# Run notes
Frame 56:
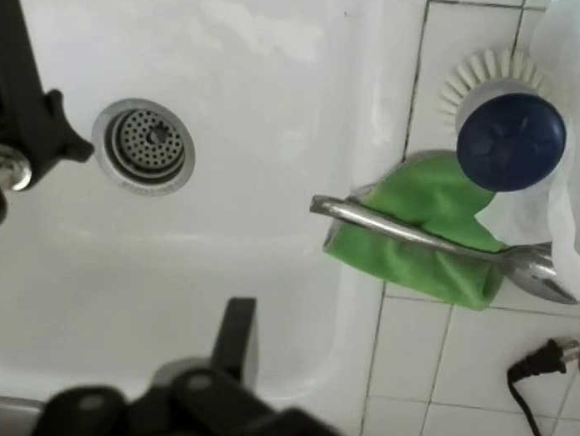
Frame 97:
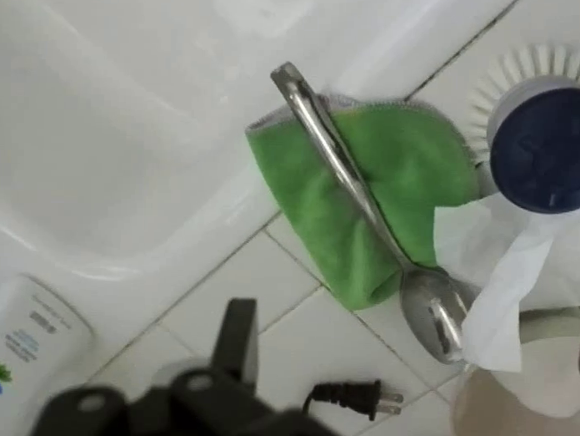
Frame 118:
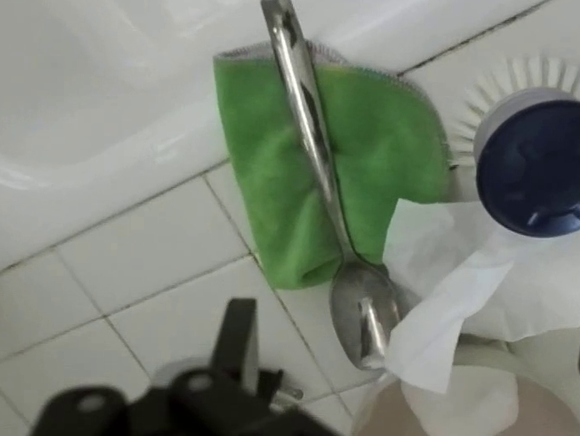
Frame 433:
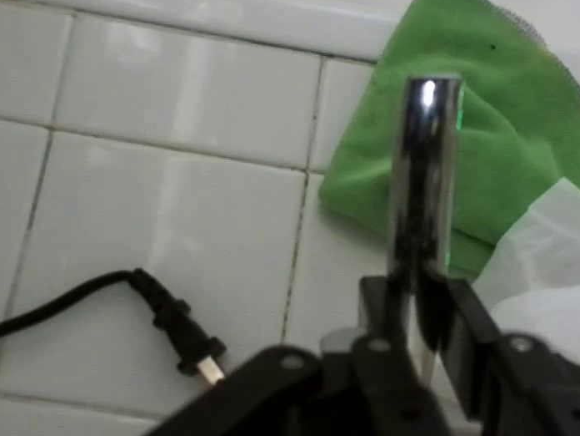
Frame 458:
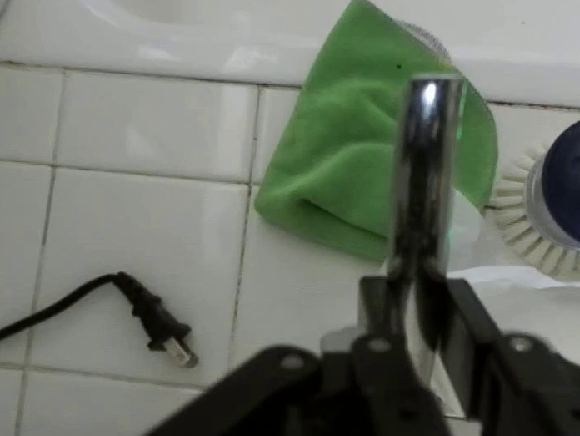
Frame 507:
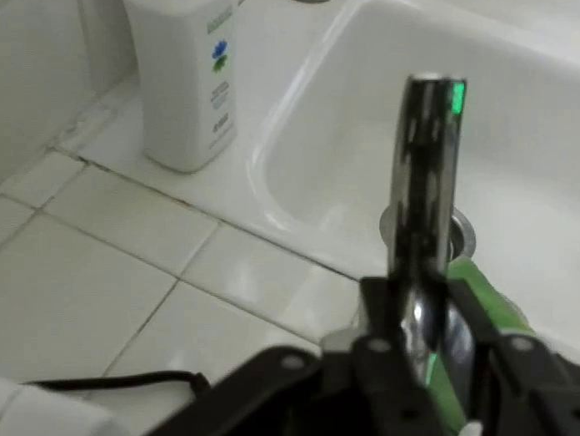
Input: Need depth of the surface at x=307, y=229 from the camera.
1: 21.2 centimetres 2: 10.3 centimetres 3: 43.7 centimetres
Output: 3: 43.7 centimetres
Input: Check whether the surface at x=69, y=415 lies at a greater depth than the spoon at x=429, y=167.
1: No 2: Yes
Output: 1: No
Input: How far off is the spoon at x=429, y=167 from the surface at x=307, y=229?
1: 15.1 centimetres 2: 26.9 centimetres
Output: 2: 26.9 centimetres
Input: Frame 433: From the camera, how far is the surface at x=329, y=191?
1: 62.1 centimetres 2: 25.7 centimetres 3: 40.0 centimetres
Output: 2: 25.7 centimetres
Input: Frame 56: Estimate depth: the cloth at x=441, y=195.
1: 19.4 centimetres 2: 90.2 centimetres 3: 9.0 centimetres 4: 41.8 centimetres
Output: 4: 41.8 centimetres
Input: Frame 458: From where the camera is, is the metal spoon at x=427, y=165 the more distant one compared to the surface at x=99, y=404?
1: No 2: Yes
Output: 1: No
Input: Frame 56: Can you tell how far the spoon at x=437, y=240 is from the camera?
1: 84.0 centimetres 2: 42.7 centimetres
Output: 2: 42.7 centimetres
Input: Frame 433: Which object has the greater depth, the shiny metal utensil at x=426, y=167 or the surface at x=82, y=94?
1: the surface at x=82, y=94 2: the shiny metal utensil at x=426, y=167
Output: 1: the surface at x=82, y=94
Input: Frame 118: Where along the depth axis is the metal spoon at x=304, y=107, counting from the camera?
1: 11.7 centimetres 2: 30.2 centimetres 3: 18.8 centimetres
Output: 2: 30.2 centimetres
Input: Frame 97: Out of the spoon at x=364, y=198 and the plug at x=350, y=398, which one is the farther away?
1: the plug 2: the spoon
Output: 1: the plug
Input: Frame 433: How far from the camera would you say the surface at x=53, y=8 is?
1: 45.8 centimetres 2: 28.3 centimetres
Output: 2: 28.3 centimetres
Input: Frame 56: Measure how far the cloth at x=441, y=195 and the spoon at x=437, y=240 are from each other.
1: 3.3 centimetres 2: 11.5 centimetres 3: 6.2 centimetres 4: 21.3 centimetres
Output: 1: 3.3 centimetres
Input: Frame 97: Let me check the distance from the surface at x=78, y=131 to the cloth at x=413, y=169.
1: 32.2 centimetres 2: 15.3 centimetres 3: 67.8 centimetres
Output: 1: 32.2 centimetres
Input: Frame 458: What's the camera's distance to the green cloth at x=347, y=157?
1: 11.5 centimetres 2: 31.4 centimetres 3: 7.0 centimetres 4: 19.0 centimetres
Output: 2: 31.4 centimetres
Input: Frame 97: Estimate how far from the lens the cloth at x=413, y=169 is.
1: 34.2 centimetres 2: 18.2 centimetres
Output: 1: 34.2 centimetres
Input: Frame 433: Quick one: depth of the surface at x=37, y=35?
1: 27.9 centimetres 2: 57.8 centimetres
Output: 1: 27.9 centimetres
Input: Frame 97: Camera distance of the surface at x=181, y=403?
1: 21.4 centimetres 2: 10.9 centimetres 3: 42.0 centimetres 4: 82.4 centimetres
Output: 2: 10.9 centimetres
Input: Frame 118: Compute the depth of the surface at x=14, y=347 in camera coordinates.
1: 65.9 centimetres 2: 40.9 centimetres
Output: 2: 40.9 centimetres
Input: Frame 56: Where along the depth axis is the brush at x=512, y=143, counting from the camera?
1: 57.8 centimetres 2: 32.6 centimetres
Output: 2: 32.6 centimetres
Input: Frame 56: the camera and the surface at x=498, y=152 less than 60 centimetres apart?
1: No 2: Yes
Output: 2: Yes
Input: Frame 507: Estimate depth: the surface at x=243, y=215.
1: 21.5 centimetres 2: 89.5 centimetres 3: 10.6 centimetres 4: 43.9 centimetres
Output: 4: 43.9 centimetres
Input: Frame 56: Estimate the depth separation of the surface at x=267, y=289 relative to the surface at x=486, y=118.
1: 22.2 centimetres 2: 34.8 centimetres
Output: 2: 34.8 centimetres
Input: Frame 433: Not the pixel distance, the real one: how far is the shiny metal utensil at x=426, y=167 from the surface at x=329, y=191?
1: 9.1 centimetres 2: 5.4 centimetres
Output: 1: 9.1 centimetres
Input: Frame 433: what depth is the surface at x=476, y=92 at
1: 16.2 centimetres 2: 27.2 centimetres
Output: 2: 27.2 centimetres
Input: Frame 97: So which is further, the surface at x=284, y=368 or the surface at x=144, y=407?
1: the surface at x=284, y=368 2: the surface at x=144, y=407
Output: 1: the surface at x=284, y=368
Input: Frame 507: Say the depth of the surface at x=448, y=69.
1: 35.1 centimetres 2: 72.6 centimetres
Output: 2: 72.6 centimetres
